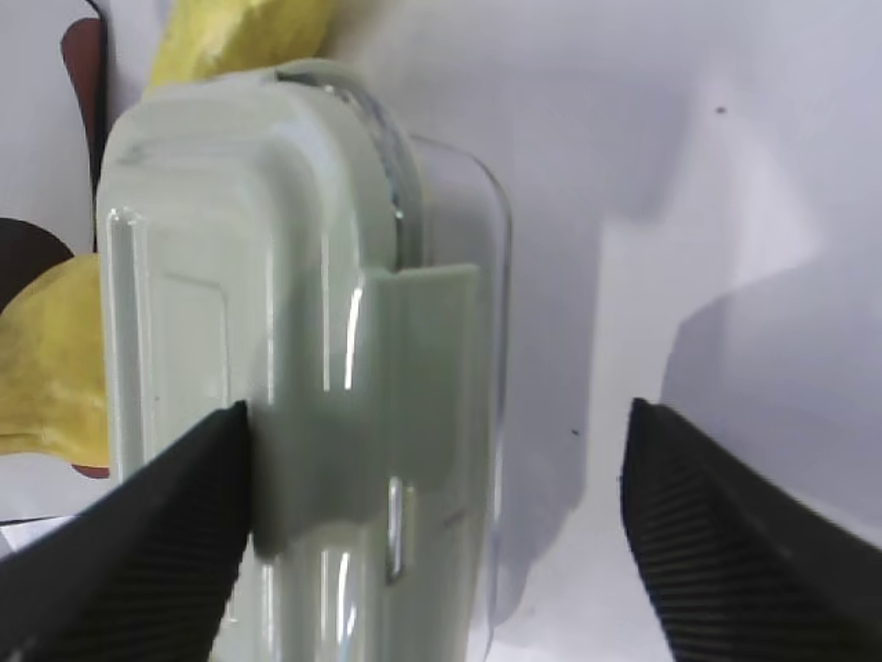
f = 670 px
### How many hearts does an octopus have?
An octopus has three hearts.

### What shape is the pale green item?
Rectangular with rounded corners

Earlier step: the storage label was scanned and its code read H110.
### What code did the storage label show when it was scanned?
The storage label's code was H110.

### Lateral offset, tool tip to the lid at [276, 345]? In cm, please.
2.5 left

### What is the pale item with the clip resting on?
It is resting on a whitish surface.

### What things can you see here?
I can see a pale green plastic item with a clip, some yellow objects, a few dark items and two black gripper fingers on a whitish surface.

